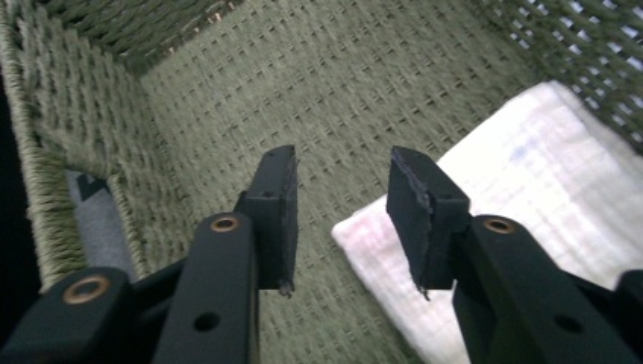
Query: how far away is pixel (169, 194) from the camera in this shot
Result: 9.4 in.
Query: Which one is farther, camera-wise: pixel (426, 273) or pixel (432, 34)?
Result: Pixel (432, 34).
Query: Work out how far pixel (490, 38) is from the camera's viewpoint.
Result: 8.4 in.
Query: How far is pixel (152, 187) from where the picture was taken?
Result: 8.8 in.
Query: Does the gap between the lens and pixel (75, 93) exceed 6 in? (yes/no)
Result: Yes.
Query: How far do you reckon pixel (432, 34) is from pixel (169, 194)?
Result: 8.6 in.
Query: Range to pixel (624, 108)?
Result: 6.2 in.
